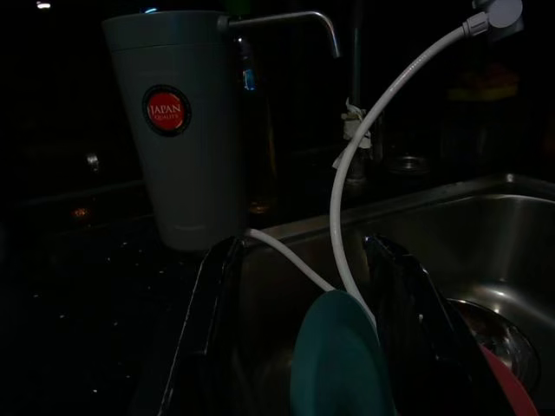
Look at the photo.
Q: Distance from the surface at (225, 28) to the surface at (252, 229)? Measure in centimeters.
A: 23.7 cm
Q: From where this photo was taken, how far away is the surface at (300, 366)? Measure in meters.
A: 0.425 m
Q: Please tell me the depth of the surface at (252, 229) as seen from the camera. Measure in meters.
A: 0.457 m
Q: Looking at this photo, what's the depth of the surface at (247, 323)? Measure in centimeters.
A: 42.0 cm
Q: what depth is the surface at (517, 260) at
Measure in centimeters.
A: 54.1 cm
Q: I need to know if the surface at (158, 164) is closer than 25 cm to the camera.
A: no
